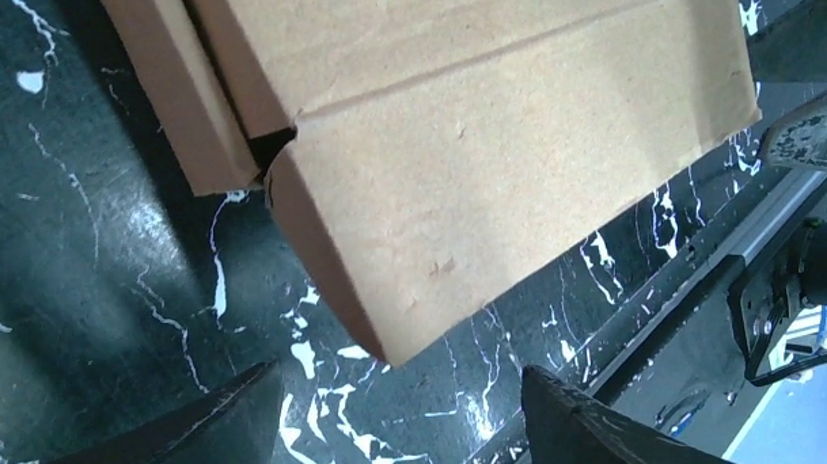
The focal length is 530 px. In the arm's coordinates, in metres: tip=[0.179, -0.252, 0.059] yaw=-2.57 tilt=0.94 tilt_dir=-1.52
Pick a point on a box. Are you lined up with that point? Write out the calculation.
Box: at (480, 118)
Going straight down, the gripper lands at: (319, 348)
Gap right in the picture ≈ 0.002 m
Gap up in the picture ≈ 0.065 m
Picture right, in the arm's axes = (cos(yaw), sin(yaw)) = (cos(-2.57), sin(-2.57)) = (-0.841, -0.541)
Picture up, in the arm's axes = (-sin(yaw), cos(yaw)) = (0.541, -0.841)
Move = gap right * picture right + gap up * picture up = 0.002 * (-0.841, -0.541) + 0.065 * (0.541, -0.841) = (0.033, -0.056) m
New position = tip + move = (0.179, -0.252) + (0.033, -0.056) = (0.212, -0.308) m
Length of the move = sqrt(0.033^2 + (-0.056)^2) = 0.065 m
Lined up (within 0.02 m)? 0.065 >= 0.02, so no
